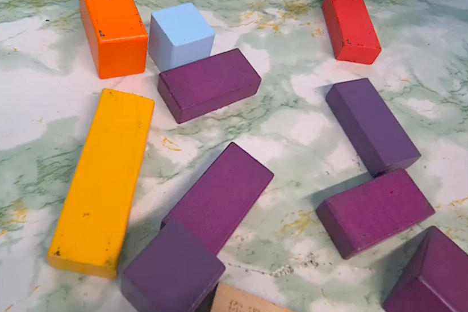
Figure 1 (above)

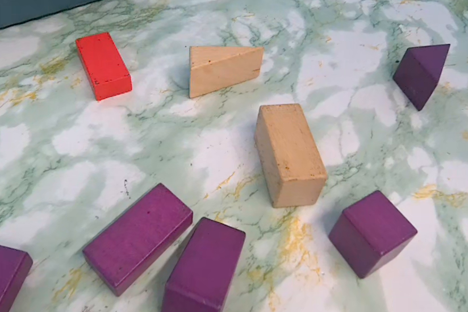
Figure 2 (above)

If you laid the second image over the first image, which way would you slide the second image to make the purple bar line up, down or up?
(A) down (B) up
(B)
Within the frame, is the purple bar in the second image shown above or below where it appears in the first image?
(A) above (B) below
(B)
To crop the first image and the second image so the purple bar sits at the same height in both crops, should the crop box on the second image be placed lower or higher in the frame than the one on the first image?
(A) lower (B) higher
(A)
